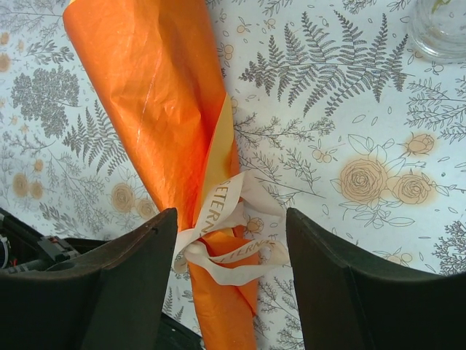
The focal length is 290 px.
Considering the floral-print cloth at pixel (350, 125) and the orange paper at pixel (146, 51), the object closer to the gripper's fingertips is the orange paper.
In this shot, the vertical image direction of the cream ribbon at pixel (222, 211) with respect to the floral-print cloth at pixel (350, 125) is down.
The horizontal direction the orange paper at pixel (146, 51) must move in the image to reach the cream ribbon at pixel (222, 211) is right.
